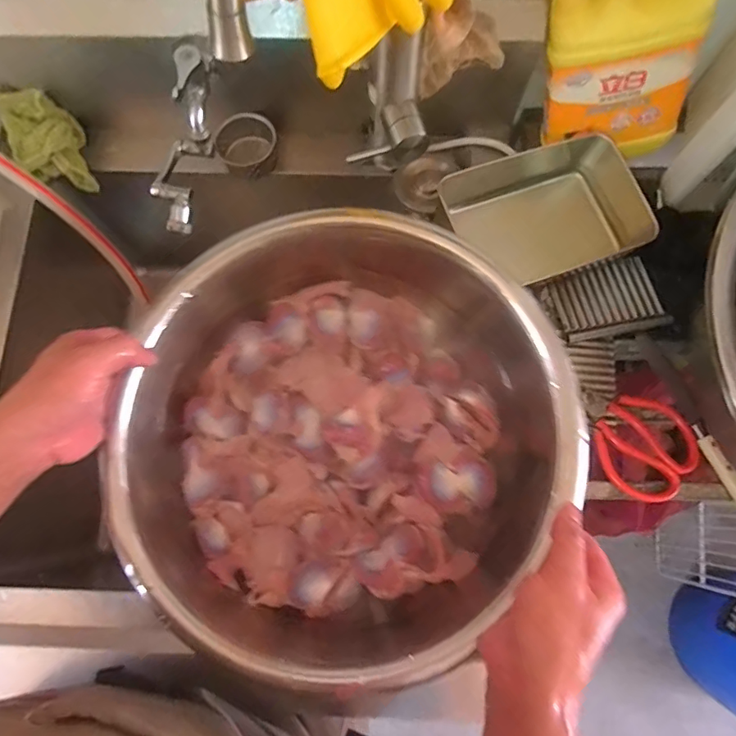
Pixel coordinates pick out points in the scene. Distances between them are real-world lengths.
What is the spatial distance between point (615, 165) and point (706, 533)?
3.071 feet

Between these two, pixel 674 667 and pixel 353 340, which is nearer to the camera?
pixel 353 340

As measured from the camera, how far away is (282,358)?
0.48m

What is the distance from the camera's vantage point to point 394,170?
627 mm

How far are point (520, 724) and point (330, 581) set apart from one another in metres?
0.18

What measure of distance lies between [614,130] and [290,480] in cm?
53.4

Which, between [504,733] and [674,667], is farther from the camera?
[674,667]

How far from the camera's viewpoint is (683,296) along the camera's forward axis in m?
0.58

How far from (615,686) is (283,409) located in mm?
1445

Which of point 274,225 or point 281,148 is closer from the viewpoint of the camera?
point 274,225

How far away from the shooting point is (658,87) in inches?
20.78

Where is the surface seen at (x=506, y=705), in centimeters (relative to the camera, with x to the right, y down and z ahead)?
(8.5, 20.8, 30.2)

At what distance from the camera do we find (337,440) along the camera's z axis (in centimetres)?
44.1

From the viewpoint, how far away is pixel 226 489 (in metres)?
0.45

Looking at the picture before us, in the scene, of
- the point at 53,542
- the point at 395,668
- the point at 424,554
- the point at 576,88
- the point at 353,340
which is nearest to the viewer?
the point at 395,668

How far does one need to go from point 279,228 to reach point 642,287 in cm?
43.3

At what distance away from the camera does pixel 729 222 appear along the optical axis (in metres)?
0.46

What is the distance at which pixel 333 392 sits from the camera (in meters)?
0.46

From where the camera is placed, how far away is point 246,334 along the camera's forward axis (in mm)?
471

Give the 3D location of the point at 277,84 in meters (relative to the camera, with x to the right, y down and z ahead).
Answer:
(-0.110, -0.344, 0.602)

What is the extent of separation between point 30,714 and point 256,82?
2.065 ft

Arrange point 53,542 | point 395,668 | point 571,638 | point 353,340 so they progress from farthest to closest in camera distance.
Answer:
1. point 53,542
2. point 353,340
3. point 395,668
4. point 571,638

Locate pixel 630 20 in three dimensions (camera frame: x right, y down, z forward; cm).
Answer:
(25.0, -33.0, 47.6)
